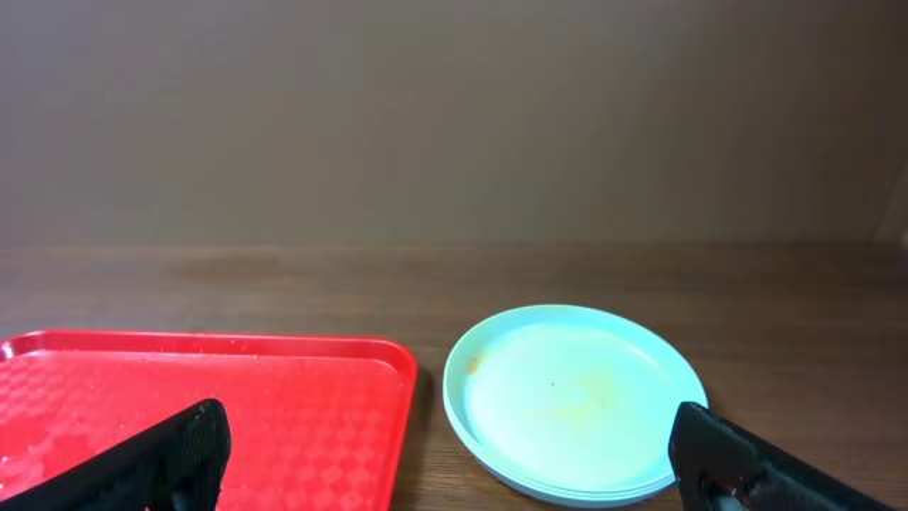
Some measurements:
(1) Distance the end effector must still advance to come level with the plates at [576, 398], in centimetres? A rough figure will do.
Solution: 20
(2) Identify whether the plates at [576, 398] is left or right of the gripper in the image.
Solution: right
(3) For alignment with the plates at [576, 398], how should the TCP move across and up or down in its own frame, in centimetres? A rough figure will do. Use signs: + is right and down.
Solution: (9, 17)
